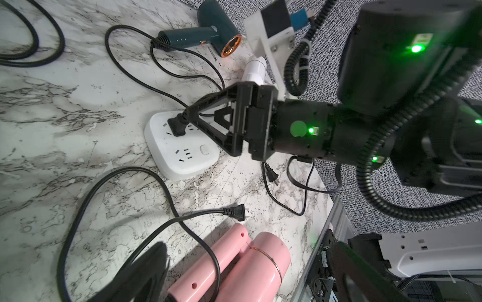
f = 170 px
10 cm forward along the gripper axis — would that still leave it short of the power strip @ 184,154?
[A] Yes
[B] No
[A]

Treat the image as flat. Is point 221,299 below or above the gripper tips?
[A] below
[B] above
[A]

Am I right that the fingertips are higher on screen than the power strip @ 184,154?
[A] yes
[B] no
[B]

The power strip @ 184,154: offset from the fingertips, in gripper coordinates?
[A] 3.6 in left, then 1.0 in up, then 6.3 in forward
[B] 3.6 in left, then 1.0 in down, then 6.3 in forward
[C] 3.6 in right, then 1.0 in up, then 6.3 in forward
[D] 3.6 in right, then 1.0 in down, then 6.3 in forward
[B]

